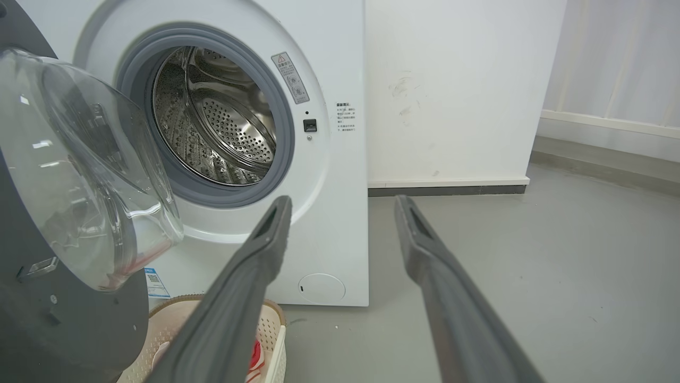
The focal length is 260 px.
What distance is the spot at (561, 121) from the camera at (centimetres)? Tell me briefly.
I'd say 137.7 cm.
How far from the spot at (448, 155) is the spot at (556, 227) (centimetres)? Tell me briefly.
roughly 44.8 cm
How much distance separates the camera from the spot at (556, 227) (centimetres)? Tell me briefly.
That's 89.4 cm.
